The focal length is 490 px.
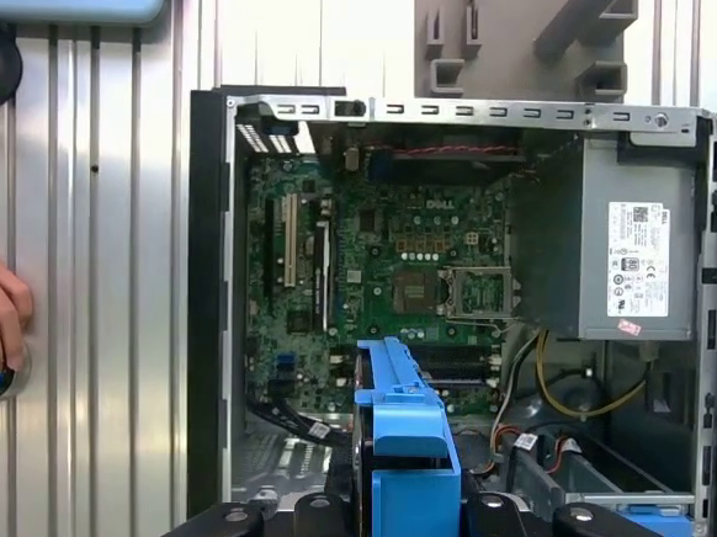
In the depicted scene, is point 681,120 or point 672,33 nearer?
point 681,120

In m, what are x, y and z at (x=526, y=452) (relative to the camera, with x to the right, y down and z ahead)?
(0.138, 0.152, 0.393)

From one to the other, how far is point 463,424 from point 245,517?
0.398m

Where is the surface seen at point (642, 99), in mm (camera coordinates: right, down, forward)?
(286, -171, 488)

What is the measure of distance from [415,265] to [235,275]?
186mm

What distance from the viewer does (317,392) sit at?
0.462 m

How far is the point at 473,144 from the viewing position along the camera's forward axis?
0.324 metres

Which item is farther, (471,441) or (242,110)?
(471,441)

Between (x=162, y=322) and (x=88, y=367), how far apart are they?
8.6 cm

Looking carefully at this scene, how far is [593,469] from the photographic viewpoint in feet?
1.244

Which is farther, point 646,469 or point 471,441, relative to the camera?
point 471,441

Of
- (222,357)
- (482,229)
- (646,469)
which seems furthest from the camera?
(482,229)

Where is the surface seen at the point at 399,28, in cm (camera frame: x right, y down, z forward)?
(4.1, -23.7, 48.6)

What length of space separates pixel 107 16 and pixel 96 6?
0.036 feet

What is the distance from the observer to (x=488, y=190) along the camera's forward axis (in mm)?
468

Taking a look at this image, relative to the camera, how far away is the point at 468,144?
0.323m

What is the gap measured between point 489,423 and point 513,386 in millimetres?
44

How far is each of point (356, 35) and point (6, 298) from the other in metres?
0.414

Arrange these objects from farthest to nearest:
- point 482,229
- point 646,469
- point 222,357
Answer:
point 482,229 → point 646,469 → point 222,357

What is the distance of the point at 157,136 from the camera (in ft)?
1.590

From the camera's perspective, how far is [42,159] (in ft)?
1.587

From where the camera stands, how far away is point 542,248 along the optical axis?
39.5 centimetres

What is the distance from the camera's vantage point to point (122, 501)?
478mm
